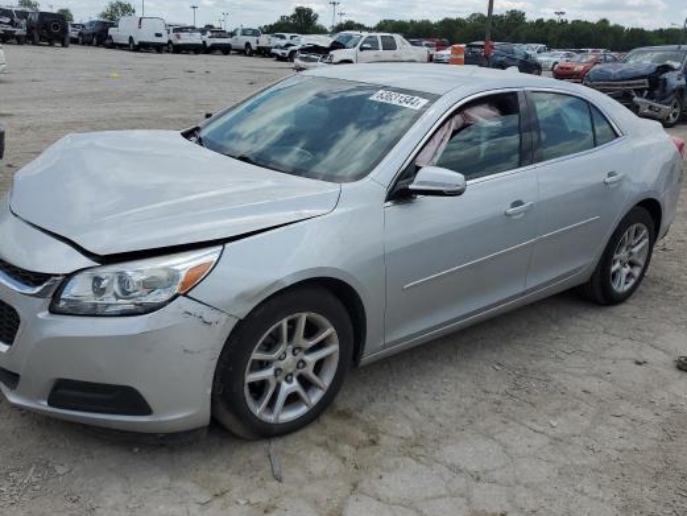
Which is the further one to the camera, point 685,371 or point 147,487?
point 685,371

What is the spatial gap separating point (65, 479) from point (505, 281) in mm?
2431

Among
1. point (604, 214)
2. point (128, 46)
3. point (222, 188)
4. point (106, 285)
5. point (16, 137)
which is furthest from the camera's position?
point (128, 46)

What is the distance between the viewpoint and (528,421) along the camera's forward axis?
140 inches

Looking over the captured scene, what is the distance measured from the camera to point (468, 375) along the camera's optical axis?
3.98m

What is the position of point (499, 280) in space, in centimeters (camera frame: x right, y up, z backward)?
(84, -12, -397)

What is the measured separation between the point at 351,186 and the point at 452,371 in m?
1.31

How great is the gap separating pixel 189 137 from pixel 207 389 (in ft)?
6.23

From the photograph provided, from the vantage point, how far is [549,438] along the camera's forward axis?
3430 millimetres

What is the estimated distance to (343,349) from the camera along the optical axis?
3282 millimetres

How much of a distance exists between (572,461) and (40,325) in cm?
233

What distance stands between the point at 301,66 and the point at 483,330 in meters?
22.9

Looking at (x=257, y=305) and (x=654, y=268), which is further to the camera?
(x=654, y=268)

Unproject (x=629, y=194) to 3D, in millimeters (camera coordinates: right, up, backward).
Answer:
(1827, 406, -4698)

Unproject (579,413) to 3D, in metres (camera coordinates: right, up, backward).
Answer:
(1.18, -0.78, -3.68)

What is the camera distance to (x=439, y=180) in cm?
327

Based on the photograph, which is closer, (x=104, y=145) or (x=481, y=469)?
(x=481, y=469)

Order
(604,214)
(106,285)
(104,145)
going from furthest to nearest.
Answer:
(604,214) > (104,145) > (106,285)

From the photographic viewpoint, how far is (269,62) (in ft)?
127

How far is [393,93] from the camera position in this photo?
12.7 feet

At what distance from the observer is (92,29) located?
4553 cm

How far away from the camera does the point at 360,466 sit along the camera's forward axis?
309cm

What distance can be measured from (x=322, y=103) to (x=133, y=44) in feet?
138
